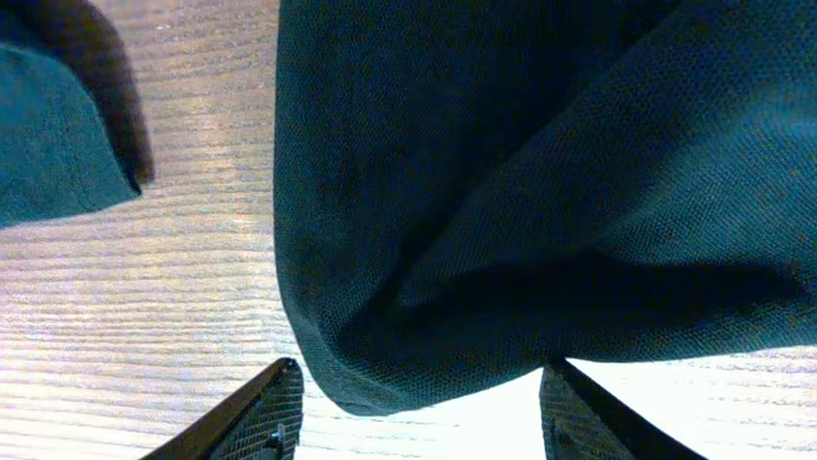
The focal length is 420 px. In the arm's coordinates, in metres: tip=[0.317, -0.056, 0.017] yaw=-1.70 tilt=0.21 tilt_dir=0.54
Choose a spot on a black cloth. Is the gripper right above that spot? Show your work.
Black cloth: pixel (545, 153)
Where the gripper would land: (412, 355)
Gap right in the image ≈ 0.030 m
Gap up in the image ≈ 0.049 m
Image right, in the arm's axes = (cos(yaw), sin(yaw)) = (cos(-1.70), sin(-1.70)) = (-0.129, -0.992)
Image up, in the arm's axes = (-sin(yaw), cos(yaw)) = (0.992, -0.129)
Move = gap right × image right + gap up × image up = 0.030 × (-0.129, -0.992) + 0.049 × (0.992, -0.129) = (0.045, -0.036) m
Target = tip + move = (0.317, -0.056) + (0.045, -0.036) = (0.362, -0.092) m
Distance to move = √(0.045² + (-0.036)²) = 0.058 m
Lined up (within 0.02 m)? 0.058 ≥ 0.02, so no
